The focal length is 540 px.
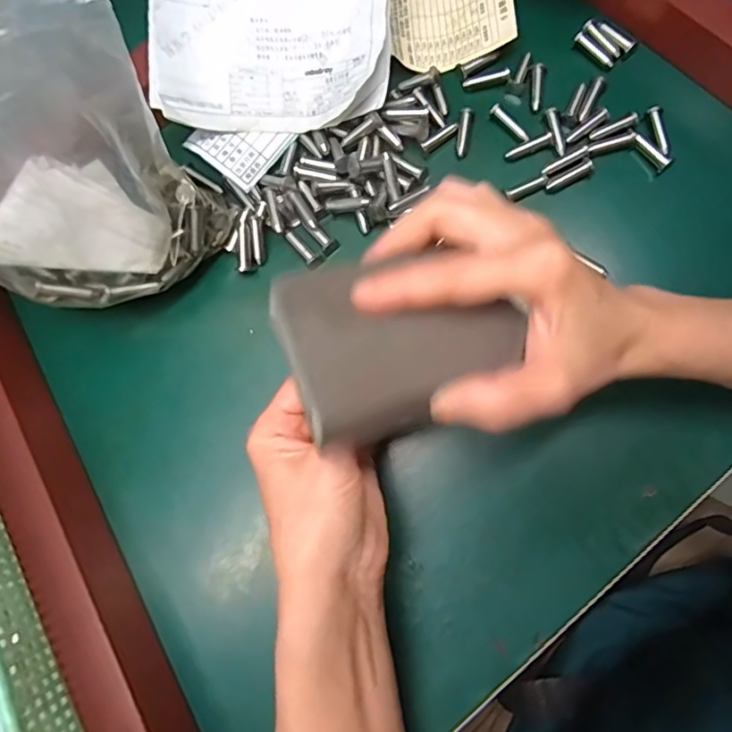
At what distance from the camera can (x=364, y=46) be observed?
31.2 cm

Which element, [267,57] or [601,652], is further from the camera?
[601,652]

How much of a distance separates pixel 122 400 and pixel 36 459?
0.055m

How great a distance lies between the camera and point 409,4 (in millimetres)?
348

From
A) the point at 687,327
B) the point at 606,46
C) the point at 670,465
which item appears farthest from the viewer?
the point at 606,46

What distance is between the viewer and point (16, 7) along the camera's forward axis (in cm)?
17.1

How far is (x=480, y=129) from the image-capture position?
32.9cm

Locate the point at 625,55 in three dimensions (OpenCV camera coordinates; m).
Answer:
(0.169, -0.203, 0.321)

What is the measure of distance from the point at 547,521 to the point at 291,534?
0.145 metres

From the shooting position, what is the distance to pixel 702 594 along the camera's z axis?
1.173ft

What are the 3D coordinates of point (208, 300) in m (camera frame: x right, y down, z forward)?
(-0.100, -0.044, 0.353)

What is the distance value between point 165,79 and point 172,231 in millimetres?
95

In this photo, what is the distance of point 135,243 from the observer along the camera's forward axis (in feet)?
0.958

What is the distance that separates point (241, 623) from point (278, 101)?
310mm

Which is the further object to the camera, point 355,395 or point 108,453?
point 108,453

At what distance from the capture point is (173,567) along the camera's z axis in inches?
12.90

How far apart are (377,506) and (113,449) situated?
0.170m

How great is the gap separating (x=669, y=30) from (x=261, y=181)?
274 millimetres

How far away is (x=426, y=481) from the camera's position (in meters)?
0.315

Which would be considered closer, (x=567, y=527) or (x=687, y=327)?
(x=687, y=327)

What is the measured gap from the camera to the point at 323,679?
242 millimetres

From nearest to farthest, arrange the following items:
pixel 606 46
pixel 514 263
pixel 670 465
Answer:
1. pixel 514 263
2. pixel 670 465
3. pixel 606 46

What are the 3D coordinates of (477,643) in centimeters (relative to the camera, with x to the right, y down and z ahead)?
(5.9, 14.0, 29.2)
